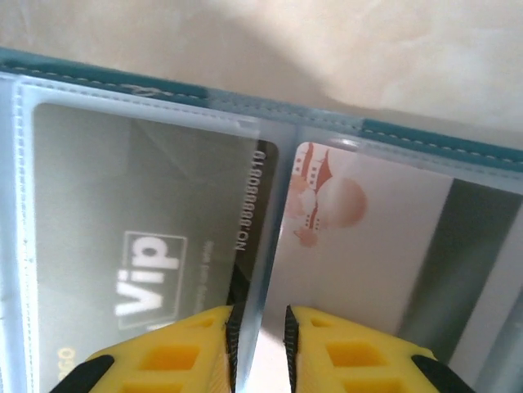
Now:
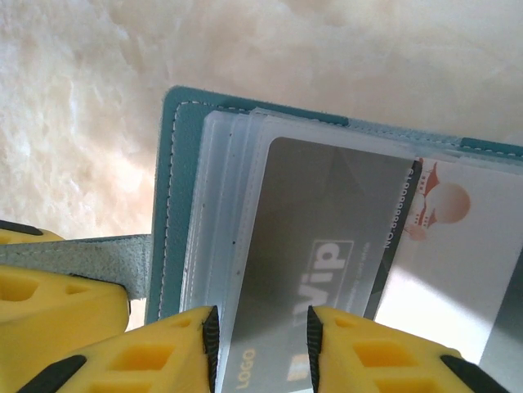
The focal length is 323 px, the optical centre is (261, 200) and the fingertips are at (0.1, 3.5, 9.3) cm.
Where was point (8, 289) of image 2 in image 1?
out of view
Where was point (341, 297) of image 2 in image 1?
[182, 303]
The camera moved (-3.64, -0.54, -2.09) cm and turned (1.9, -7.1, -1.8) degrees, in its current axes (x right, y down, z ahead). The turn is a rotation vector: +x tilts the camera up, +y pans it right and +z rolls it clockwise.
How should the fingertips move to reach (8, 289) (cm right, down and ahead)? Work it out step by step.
Same point in image 1: out of view, so can't triangulate
Depth ≈ 8.3 cm
Right of the camera = (x - centre x) × depth / focal length = (8 - 261) × 8.3 / 323 = -6.5 cm
Down from the camera = (y - centre y) × depth / focal length = (289 - 200) × 8.3 / 323 = 2.3 cm
From the fingertips = (right, down, depth) - fingertips = (-6.5, 2.3, 8.3) - (0.1, 3.5, 9.3) = (-6.6, -1.2, -1.0) cm
Between the fingers? no
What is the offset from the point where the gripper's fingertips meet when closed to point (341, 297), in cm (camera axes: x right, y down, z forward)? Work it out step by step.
Same point in image 1: (182, 303)
Lens distortion: small
Corrected for the turn = (182, 303) rotated by (-1.9, 7.1, 1.8) degrees = (219, 311)
Parallax in x = 219 - 341 = -122 px
Pixels from centre = 219 - 261 = -42 px
Depth = (focal length × move right - pixels from centre × move ahead) / parallax = (323 × (-3.64) - (-42) × (-2.09)) / (-122) = (-1175.72 - 87.78) / (-122) = -1263.5 / (-122) = 10.4 cm
Right of the camera = (x - centre x) × depth / focal length = (341 - 261) × 10.4 / 323 = 2.6 cm
Down from the camera = (y - centre y) × depth / focal length = (297 - 200) × 10.4 / 323 = 3.1 cm
From the fingertips = (right, down, depth) - fingertips = (2.6, 3.1, 10.4) - (0.1, 3.5, 9.3) = (2.5, -0.4, 1.1) cm
Between the fingers? maybe
